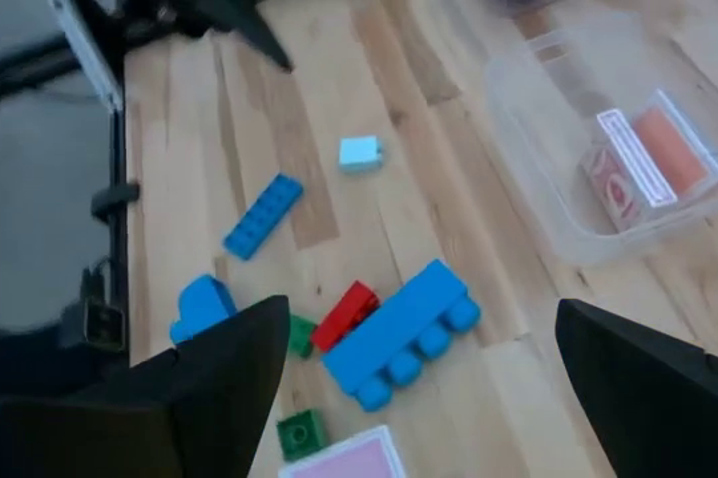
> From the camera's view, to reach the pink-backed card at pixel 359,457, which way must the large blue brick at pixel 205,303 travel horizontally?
Right
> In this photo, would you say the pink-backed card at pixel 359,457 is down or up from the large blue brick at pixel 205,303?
Down
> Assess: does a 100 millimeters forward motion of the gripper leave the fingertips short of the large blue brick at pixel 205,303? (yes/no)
Yes
